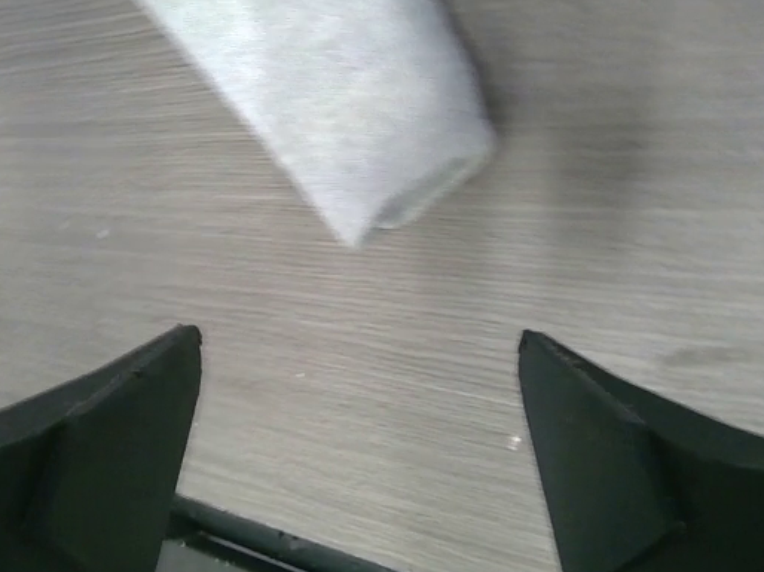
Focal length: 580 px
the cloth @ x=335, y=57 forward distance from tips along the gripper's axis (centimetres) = 11
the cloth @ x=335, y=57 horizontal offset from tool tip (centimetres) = left: 1
